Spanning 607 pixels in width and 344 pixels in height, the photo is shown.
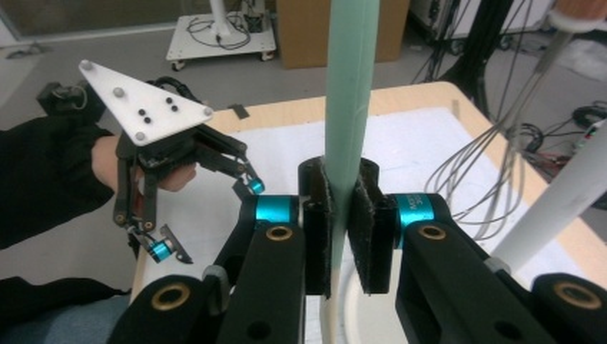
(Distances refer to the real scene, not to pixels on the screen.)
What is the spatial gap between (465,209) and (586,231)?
0.16m

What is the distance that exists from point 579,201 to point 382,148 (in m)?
0.35

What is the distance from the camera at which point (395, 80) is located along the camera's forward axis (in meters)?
1.83

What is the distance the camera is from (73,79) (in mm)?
1897

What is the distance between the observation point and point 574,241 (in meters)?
0.39

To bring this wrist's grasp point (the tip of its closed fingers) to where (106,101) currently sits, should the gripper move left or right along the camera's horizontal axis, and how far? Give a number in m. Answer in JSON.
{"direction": "left", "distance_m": 0.146}

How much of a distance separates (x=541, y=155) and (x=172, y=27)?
8.174 feet

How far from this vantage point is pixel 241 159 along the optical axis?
33.8cm

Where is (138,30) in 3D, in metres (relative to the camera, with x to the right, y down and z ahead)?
(-1.250, -1.060, 2.333)

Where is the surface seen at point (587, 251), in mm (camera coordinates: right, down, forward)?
(348, 98, 380)

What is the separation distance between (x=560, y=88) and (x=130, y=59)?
262.7 cm

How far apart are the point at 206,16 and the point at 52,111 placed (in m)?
1.25

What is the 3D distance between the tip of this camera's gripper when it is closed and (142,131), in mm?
167

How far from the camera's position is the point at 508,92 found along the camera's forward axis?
1726 mm

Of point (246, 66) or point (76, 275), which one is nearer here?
point (76, 275)

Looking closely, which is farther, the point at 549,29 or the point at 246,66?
the point at 549,29

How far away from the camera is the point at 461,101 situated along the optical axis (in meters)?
0.62

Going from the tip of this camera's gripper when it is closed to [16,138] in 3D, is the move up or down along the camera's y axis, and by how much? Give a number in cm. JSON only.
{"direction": "up", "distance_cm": 4.0}

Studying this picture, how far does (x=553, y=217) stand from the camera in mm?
168

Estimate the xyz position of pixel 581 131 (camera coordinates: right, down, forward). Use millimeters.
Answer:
(1345, -194, 1493)

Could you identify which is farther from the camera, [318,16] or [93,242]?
[318,16]

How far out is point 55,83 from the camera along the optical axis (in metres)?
1.52

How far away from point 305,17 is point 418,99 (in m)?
1.31

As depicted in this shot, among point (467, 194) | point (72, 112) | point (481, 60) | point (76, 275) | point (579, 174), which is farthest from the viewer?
point (72, 112)

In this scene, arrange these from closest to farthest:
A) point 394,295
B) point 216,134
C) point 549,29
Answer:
point 216,134 → point 394,295 → point 549,29

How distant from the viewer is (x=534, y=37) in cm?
215.2

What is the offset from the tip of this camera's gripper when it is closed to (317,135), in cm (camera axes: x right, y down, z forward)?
(1.4, -6.7, 41.6)
